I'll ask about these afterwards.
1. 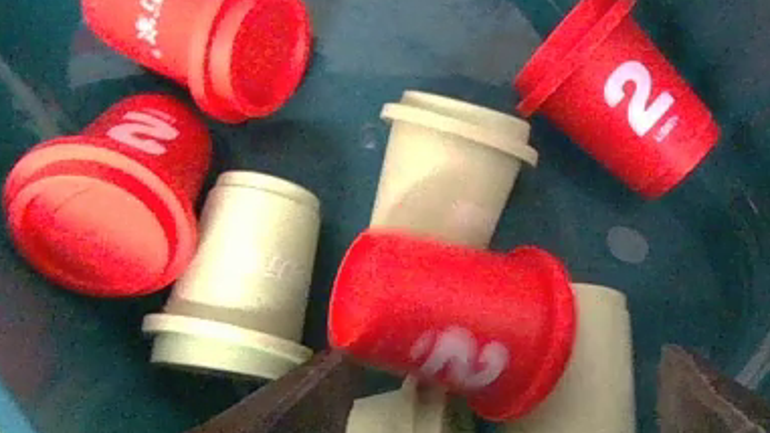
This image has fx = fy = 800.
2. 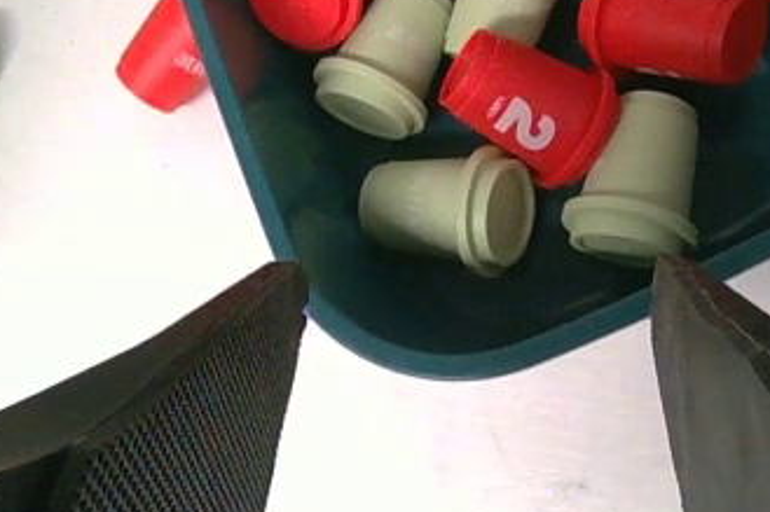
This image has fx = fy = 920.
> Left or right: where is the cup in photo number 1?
left
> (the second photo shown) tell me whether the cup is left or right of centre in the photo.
right
